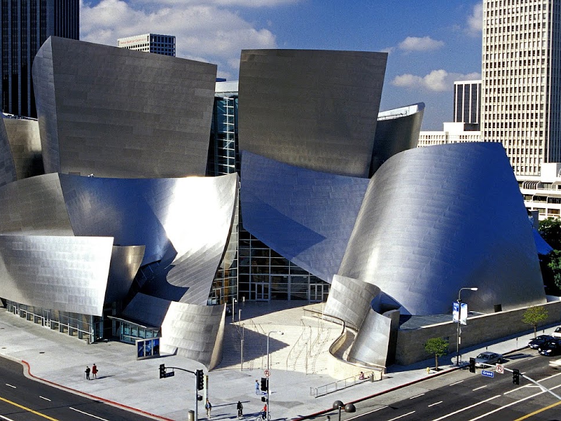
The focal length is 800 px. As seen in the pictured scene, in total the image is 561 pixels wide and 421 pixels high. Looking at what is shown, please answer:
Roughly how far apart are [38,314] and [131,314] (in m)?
7.69

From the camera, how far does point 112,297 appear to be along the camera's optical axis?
158 feet

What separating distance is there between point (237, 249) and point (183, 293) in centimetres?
852

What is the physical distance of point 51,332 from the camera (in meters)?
49.2

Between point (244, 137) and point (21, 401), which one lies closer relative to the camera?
point (21, 401)

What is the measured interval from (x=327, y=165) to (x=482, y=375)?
2236 cm

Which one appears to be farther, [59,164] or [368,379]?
[59,164]

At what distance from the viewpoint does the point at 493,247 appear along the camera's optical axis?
51.0 meters

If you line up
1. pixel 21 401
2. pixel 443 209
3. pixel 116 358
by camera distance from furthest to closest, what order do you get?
pixel 443 209
pixel 116 358
pixel 21 401

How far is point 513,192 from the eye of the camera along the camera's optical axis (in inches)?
2151

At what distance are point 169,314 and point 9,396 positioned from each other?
11.0 metres

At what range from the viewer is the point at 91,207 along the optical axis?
5067 cm

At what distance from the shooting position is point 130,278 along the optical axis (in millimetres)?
48685

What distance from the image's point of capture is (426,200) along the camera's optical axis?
51.3 metres

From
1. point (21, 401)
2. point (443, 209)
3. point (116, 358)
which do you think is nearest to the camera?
point (21, 401)

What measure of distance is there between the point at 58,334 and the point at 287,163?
1998cm

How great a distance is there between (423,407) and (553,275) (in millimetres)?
28219

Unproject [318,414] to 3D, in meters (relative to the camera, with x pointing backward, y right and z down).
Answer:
(-34.40, 1.61, 8.76)

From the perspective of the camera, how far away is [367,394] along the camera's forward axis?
37.5 meters

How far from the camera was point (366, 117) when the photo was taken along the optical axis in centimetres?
5746

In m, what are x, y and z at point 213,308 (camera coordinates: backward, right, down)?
(-43.52, -3.68, 5.34)

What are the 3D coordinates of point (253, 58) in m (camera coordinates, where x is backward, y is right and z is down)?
(-54.10, -1.80, -10.26)

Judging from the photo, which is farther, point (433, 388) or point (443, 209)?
point (443, 209)
